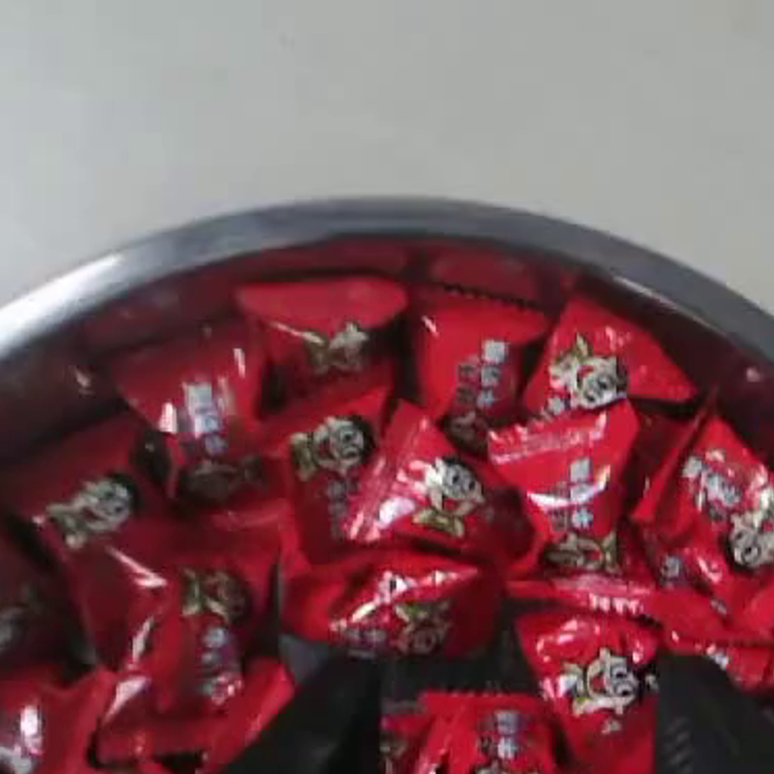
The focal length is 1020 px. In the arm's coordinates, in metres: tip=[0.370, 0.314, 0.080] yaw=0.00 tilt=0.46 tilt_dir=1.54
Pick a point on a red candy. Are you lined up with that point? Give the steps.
Red candy: at (322, 326)
Where the gripper would land: (505, 660)
Offset right in the picture ≈ -0.034 m
Offset up in the picture ≈ 0.061 m
Picture right, in the arm's axes = (cos(yaw), sin(yaw)) = (cos(0.00), sin(0.00)) = (1.000, 0.000)
Picture up, in the arm's axes = (-sin(yaw), cos(yaw)) = (0.000, 1.000)
Move = offset right × picture right + offset up × picture up = -0.034 × (1.000, 0.000) + 0.061 × (0.000, 1.000) = (-0.034, 0.061) m
Target = tip + move = (0.370, 0.314) + (-0.034, 0.061) = (0.336, 0.375) m
Length of the move = √((-0.034)² + 0.061²) = 0.070 m
Lined up (within 0.02 m)? 0.070 ≥ 0.02, so no
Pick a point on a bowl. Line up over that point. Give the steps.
Bowl: at (3, 389)
Where the gripper would land: (505, 660)
Offset right in the picture ≈ -0.089 m
Offset up in the picture ≈ 0.048 m
Picture right, in the arm's axes = (cos(yaw), sin(yaw)) = (cos(0.00), sin(0.00)) = (1.000, 0.000)
Picture up, in the arm's axes = (-sin(yaw), cos(yaw)) = (0.000, 1.000)
Move = offset right × picture right + offset up × picture up = -0.089 × (1.000, 0.000) + 0.048 × (0.000, 1.000) = (-0.089, 0.048) m
Target = tip + move = (0.370, 0.314) + (-0.089, 0.048) = (0.281, 0.362) m
Length of the move = √((-0.089)² + 0.048²) = 0.101 m
Lined up before moving (within 0.02 m)? 0.101 ≥ 0.02, so no
